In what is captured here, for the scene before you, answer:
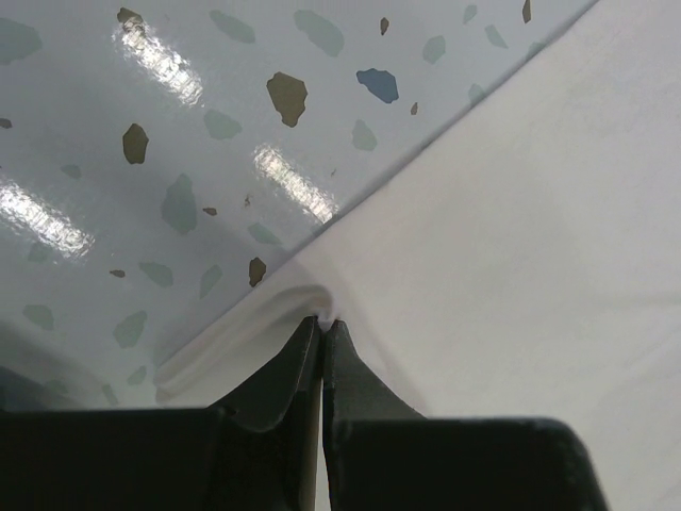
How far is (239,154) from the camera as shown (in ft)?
0.52

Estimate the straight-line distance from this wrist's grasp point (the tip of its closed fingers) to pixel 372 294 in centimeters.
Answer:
5.1

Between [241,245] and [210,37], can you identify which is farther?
[241,245]

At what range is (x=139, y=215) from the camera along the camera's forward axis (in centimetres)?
15.4

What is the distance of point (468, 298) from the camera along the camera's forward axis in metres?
0.21

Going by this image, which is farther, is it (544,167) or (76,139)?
(544,167)

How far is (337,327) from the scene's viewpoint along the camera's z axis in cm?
13.3

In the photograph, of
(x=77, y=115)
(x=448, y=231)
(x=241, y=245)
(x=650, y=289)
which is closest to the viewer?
(x=77, y=115)

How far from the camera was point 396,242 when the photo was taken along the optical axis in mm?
191

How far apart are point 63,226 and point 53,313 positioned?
0.03 meters

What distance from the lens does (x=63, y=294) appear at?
6.03 inches

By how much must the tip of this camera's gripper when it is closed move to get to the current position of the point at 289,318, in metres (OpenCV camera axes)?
(-0.017, 0.002, 0.036)

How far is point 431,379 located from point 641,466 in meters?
0.21

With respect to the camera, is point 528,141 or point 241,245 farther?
point 528,141

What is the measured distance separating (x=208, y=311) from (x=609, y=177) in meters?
0.21

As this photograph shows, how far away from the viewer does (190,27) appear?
14.3 centimetres

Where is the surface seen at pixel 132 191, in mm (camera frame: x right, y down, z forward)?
(-79, -25, 151)

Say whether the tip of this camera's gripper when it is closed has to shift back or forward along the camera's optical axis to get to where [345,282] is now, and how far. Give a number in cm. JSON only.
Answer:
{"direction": "forward", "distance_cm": 4.0}

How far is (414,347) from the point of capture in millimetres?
210

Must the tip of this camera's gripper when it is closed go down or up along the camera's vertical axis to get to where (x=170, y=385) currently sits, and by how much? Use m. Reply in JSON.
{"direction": "down", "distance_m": 0.030}

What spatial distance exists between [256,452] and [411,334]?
16.8 centimetres

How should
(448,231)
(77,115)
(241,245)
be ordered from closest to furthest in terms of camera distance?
(77,115) < (241,245) < (448,231)

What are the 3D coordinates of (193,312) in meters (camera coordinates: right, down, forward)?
(-0.063, 0.022, 0.170)

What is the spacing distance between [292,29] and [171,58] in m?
0.04

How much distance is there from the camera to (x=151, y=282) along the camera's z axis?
16.2 cm

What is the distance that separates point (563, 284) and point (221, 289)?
18.3cm

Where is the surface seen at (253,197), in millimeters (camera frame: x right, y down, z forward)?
(-37, -25, 166)
